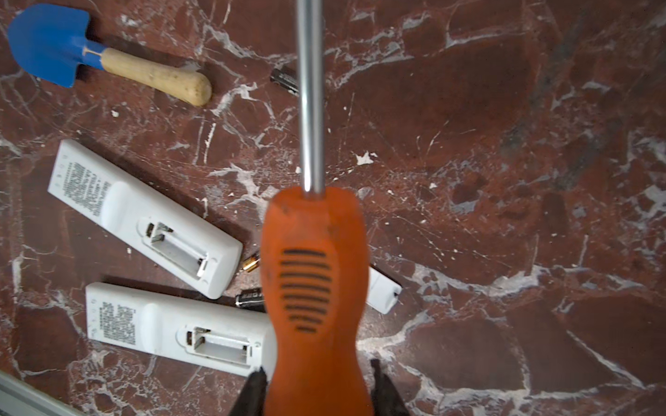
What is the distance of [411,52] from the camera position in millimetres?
221

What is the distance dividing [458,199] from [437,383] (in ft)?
0.438

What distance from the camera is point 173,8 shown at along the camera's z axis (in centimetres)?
24.4

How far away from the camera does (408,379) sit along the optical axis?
0.822ft

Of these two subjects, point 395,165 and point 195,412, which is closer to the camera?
point 395,165

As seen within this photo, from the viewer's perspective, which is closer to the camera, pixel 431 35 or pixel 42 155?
pixel 431 35

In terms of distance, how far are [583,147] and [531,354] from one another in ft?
0.452

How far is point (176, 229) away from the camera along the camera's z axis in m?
0.247

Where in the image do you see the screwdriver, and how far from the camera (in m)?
(314, 294), 0.060 m

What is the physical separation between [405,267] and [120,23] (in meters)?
0.297

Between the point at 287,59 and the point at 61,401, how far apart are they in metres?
0.396

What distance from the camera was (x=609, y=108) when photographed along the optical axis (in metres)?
0.208

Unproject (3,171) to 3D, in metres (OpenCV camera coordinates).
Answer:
(-0.325, -0.034, 0.291)

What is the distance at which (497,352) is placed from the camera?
238mm

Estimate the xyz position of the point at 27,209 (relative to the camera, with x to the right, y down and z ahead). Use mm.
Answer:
(-301, 1, 291)

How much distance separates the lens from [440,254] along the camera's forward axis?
0.235m

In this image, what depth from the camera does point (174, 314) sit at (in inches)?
10.15

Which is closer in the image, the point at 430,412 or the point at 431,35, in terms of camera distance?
the point at 431,35
